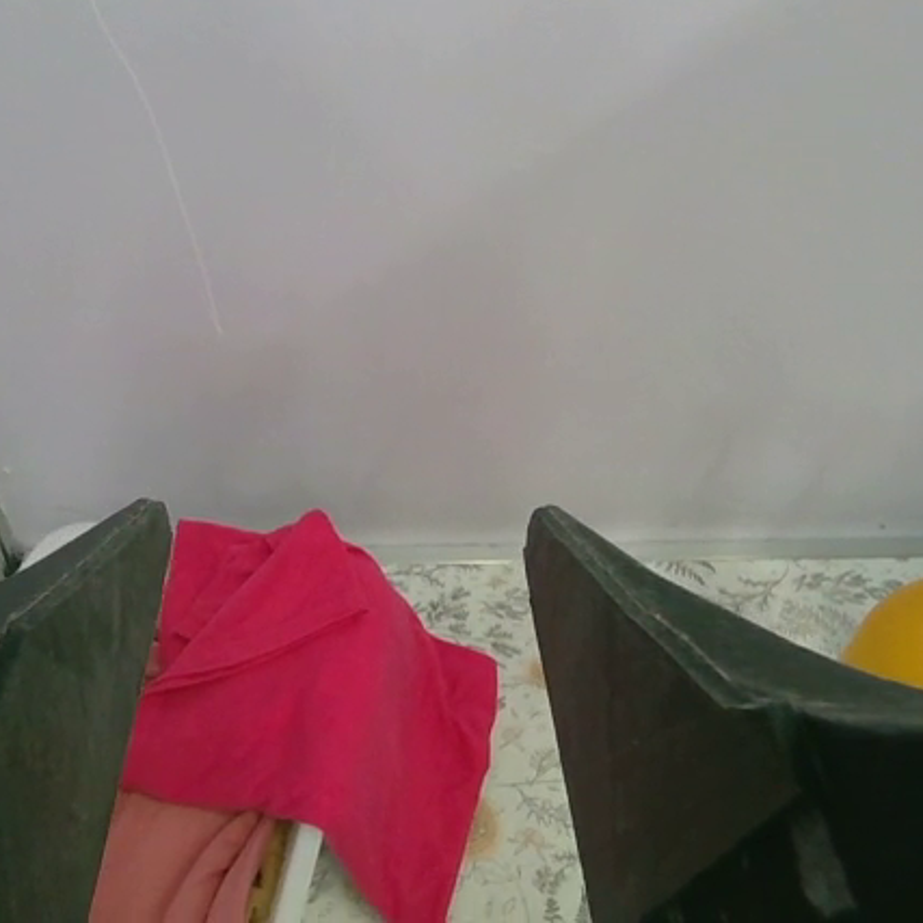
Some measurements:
**Must the end effector translate rightward to align with the red cloth at [305, 701]?**
No

**Tell me the along-axis distance from the gripper's tips to the red cloth at [305, 701]. Roughly is fine.**
118 millimeters

